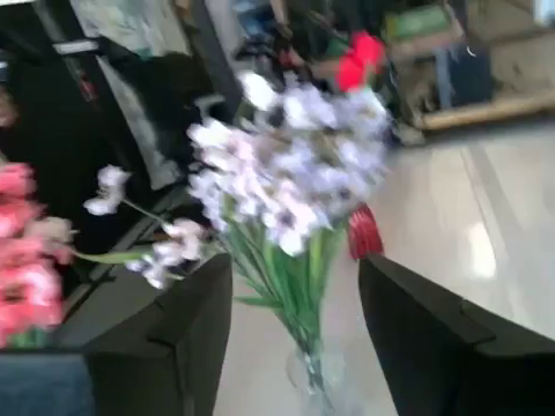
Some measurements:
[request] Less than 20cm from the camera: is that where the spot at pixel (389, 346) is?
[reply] yes
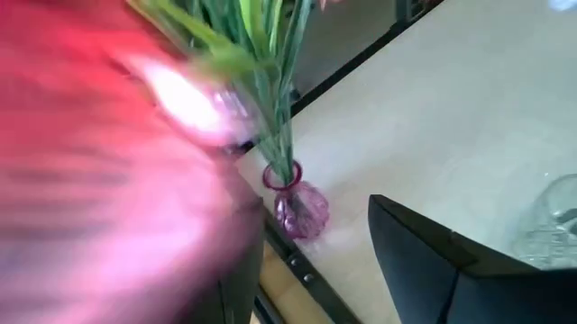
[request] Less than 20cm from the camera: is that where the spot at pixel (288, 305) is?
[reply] no
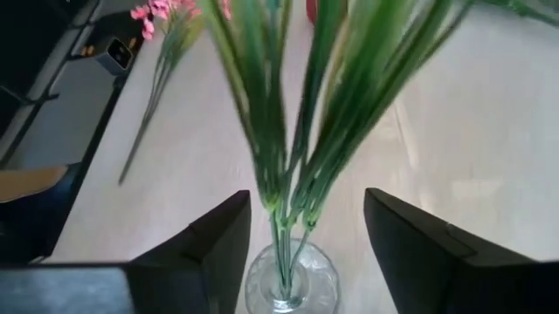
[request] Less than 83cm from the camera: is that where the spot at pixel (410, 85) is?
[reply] yes
